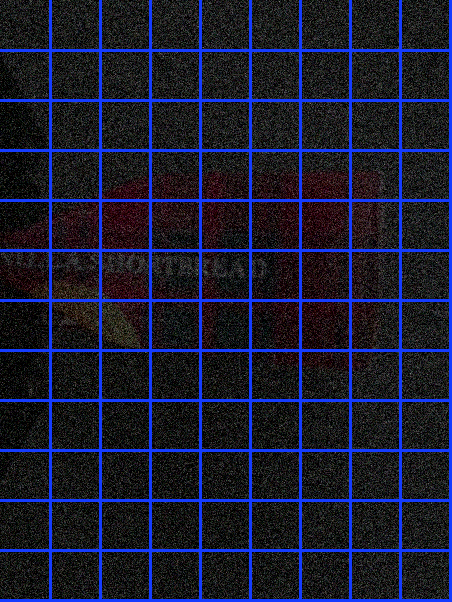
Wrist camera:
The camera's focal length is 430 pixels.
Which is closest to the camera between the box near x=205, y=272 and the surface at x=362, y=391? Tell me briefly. Going with the box near x=205, y=272.
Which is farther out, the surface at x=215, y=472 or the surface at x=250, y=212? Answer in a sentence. The surface at x=215, y=472 is further.
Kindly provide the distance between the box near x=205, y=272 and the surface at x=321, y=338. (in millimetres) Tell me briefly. Best guess: 28 millimeters.
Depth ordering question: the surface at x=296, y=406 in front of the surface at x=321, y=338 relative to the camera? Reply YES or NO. NO.
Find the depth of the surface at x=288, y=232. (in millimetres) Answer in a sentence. It's about 88 millimeters away.
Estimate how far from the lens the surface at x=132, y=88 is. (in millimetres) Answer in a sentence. The surface at x=132, y=88 sits about 264 millimeters away.
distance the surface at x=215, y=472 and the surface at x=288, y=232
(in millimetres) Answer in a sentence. I get 193 millimeters.
